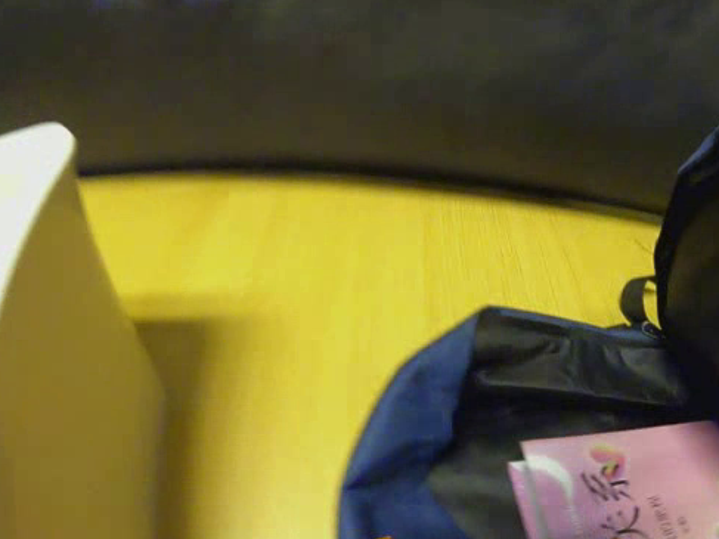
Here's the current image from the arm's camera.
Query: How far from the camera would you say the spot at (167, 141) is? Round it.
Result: The spot at (167, 141) sits about 41 cm away.
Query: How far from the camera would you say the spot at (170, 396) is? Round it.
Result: The spot at (170, 396) sits about 29 cm away.
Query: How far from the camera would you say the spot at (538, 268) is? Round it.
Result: The spot at (538, 268) sits about 39 cm away.
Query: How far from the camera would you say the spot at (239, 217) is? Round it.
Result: The spot at (239, 217) sits about 43 cm away.
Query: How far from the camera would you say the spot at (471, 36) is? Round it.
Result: The spot at (471, 36) sits about 31 cm away.
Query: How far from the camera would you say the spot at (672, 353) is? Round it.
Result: The spot at (672, 353) sits about 25 cm away.
